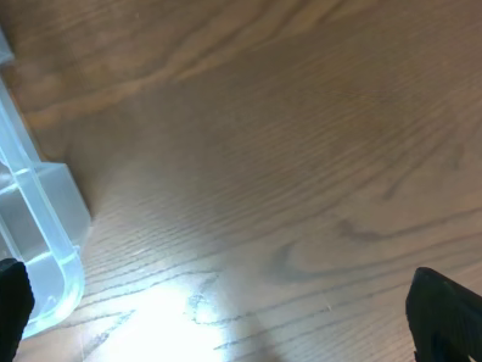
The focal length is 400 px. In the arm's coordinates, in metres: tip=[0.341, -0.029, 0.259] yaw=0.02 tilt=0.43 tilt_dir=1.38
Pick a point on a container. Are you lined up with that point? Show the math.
Container: pixel (12, 209)
Spot straight below the gripper: (187, 186)
Error right in the image ≈ -0.153 m
Error up in the image ≈ -0.019 m
Image right, in the arm's axes = (cos(yaw), sin(yaw)) = (cos(0.02), sin(0.02)) = (1.000, 0.020)
Image up, in the arm's axes = (-sin(yaw), cos(yaw)) = (-0.020, 1.000)
Move = error right × image right + error up × image up = -0.153 × (1.000, 0.020) + (-0.019) × (-0.020, 1.000) = (-0.153, -0.022) m
Goal = tip + move = (0.341, -0.029) + (-0.153, -0.022) = (0.188, -0.051) m
Distance to move = √((-0.153)² + (-0.022)²) = 0.155 m
Lined up (within 0.02 m)? 0.155 ≥ 0.02, so no
